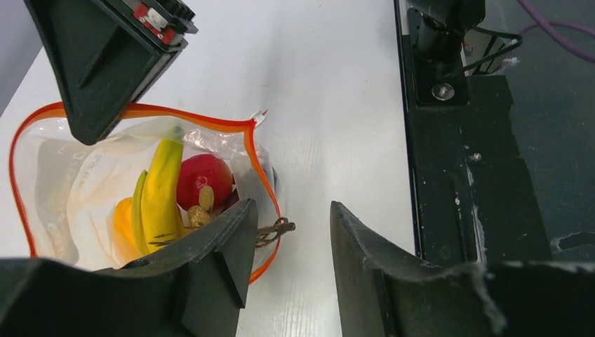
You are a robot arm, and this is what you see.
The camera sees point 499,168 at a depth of 14.7 inches.
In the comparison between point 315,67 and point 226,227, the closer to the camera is point 226,227.
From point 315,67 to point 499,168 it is 11.8 inches.
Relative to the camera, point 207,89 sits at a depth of 19.8 inches.
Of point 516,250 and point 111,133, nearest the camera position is point 111,133.
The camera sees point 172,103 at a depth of 19.7 inches.
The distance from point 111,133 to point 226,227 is 5.6 inches.
